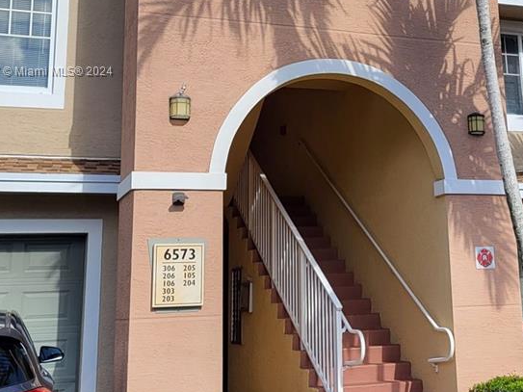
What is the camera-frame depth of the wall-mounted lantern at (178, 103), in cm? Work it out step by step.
Edge pixels: (181, 86), (180, 124)
Actual size across the view ≈ 37.6 cm
Apparent size = sqrt((181 - 180)^2 + (124 - 86)^2) = 38 px
Focal length ≈ 890 px
Depth = focal length * actual size / apparent size = 890 * 37.6 / 38 = 880.6 cm
